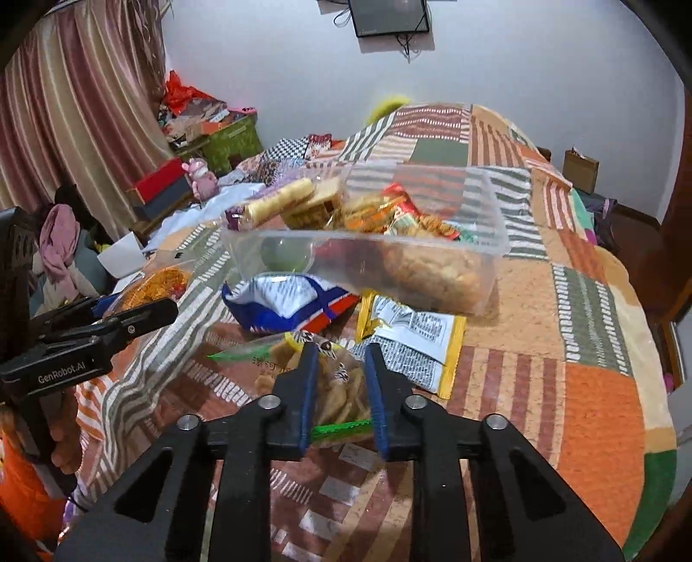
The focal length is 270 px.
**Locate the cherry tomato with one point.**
No cherry tomato in this image.

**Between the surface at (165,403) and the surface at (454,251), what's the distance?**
About 27.6 cm.

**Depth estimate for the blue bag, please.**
About 18.6 cm.

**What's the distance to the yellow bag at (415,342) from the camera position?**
About 17.9 cm.

